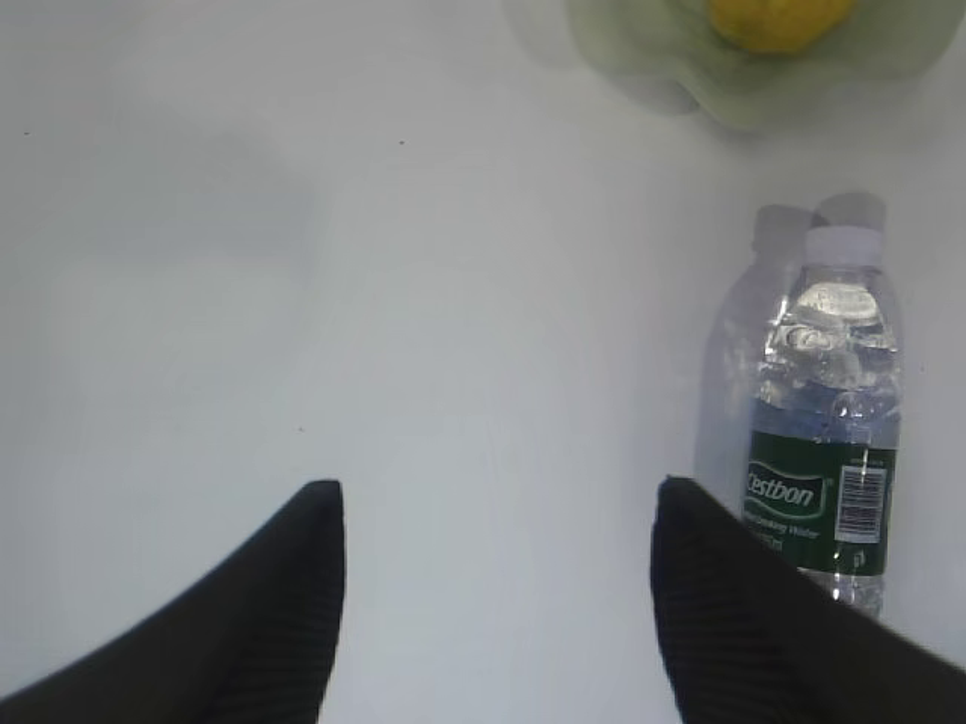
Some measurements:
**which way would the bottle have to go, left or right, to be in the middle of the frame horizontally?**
left

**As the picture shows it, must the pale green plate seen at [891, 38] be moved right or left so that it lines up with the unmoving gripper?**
left

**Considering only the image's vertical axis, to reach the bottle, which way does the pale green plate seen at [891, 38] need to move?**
down

